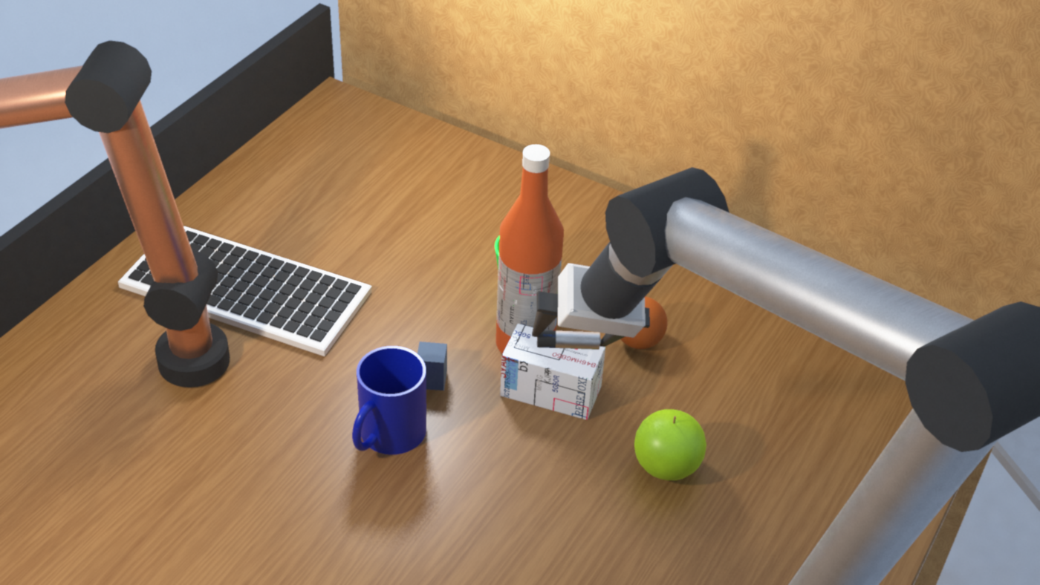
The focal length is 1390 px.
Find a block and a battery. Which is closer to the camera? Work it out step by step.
Block: at (434, 364), depth ≈ 167.5 cm
Battery: at (569, 340), depth ≈ 144.3 cm
Depths: 144.3 < 167.5
Closer to the camera: battery
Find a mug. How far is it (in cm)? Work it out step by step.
Pixel: (391, 413)
Endpoints: (387, 453), (395, 346)
Apparent size = √((395 − 387)² + (453 − 346)²) = 107 px
Physical size ≈ 12.5 cm
Depth = focal length × physical size / apparent size = 1390 × 12.5 / 107 = 162.4 cm
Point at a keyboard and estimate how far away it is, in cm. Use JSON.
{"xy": [269, 293], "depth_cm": 179.5}
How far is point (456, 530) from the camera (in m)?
1.553
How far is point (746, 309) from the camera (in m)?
1.832
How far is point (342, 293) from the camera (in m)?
1.800
